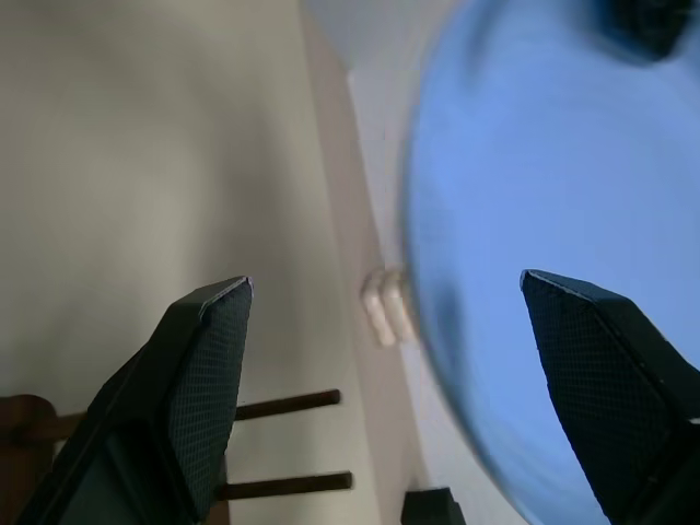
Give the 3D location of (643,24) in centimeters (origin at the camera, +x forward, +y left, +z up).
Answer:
(16.4, -11.5, 9.1)

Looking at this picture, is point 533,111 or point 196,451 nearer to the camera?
point 196,451

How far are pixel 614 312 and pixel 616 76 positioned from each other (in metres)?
0.134

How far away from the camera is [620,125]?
0.168 meters

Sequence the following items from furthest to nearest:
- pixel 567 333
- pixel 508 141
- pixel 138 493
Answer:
1. pixel 508 141
2. pixel 567 333
3. pixel 138 493

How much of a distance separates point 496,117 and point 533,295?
0.074m

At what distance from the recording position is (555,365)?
8.9 cm

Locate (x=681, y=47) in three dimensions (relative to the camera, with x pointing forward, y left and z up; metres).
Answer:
(0.167, -0.132, 0.084)

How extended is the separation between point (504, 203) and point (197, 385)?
11.7 cm

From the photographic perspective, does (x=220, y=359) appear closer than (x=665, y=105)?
Yes

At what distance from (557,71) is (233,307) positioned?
0.473ft

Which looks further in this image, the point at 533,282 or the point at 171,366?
the point at 533,282

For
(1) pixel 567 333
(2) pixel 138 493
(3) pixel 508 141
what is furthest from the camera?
(3) pixel 508 141

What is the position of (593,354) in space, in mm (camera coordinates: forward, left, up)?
(75, -44, -16)

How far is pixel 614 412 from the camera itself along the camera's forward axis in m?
0.070

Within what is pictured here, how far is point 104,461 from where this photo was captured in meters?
0.054

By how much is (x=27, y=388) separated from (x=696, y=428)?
0.692 ft

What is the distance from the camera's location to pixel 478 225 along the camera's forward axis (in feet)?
0.446

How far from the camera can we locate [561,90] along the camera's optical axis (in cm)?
15.7

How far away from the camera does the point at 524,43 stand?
5.82 inches

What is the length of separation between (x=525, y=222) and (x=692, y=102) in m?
0.087

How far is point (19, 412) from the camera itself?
15.7cm

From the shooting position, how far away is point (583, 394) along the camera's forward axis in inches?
3.08
